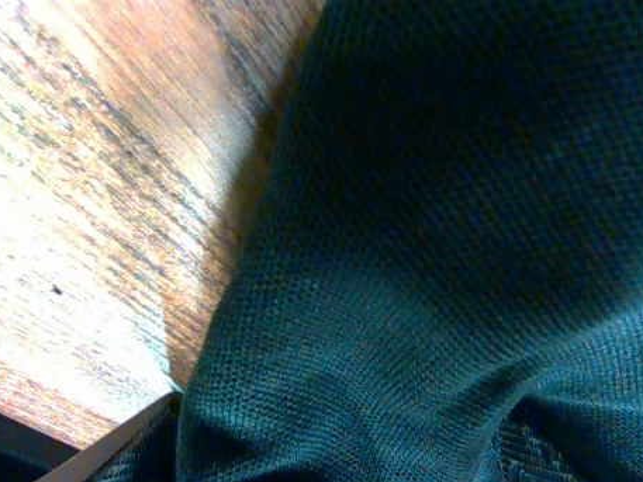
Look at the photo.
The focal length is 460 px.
how far up or down should you move the gripper, in its own frame, to line up on the dark garment at [503, 325]?

Offset is 3.6 cm up.

What is the lateral distance, with direction, from the gripper tips to the dark garment at [503, 325]?

Best guess: 2.3 cm right.

